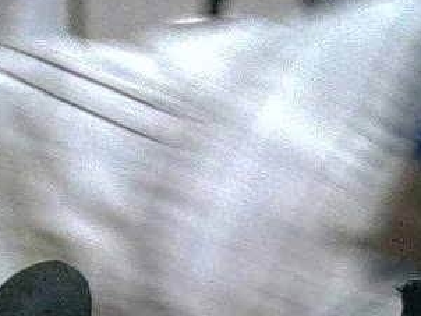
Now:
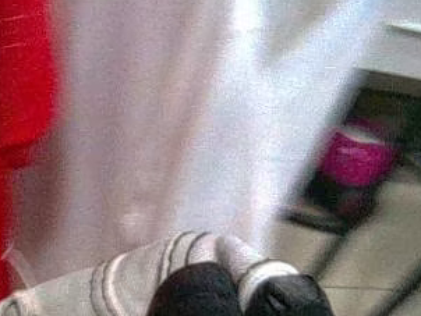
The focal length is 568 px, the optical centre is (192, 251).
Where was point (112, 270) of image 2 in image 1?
moved
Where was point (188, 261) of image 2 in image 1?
moved
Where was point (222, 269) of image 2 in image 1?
on the gripper
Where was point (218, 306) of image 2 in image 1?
on the gripper
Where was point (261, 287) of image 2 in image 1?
on the gripper
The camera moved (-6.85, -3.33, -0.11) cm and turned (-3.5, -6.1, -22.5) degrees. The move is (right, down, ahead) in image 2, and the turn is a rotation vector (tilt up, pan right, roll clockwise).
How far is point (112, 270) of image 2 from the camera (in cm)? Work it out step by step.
In image 1: it moved, so can't triangulate
Depth ≈ 11.0 cm
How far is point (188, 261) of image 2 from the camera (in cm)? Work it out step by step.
In image 1: it moved, so can't triangulate
Depth ≈ 10.2 cm
